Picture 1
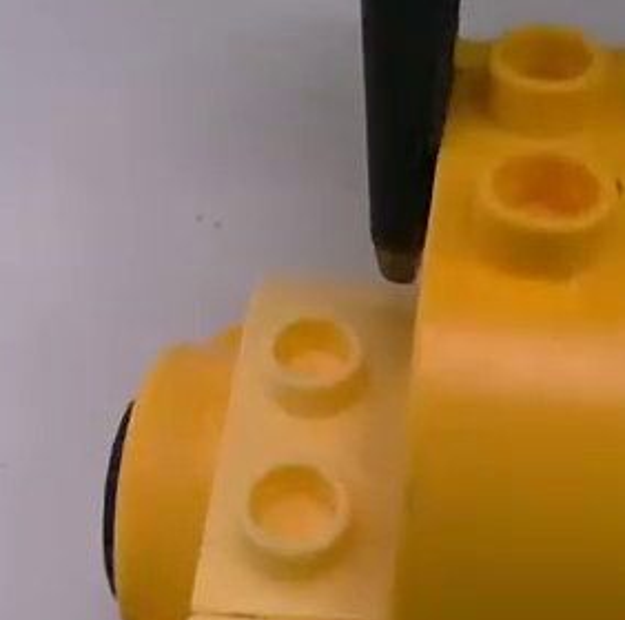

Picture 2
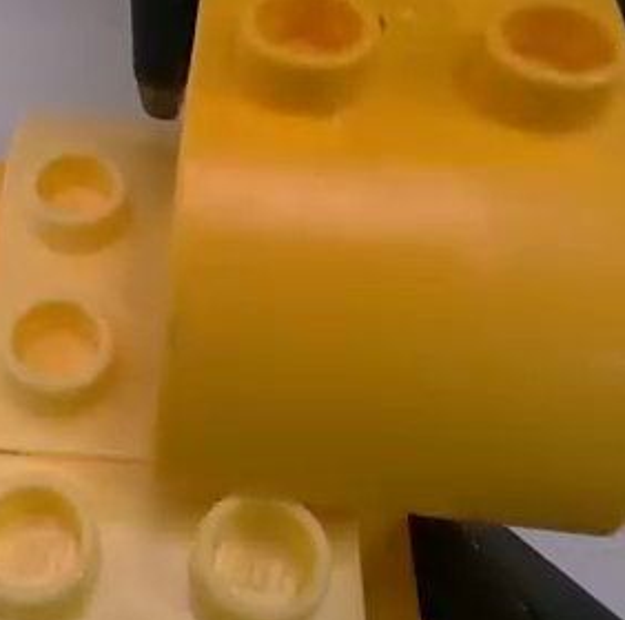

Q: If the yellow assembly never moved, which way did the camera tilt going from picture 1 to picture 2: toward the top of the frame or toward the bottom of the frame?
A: Toward the bottom of the frame.
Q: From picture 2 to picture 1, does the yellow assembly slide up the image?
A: No.
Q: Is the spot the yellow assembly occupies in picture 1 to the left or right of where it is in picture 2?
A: Right.
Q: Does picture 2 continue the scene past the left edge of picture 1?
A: No.
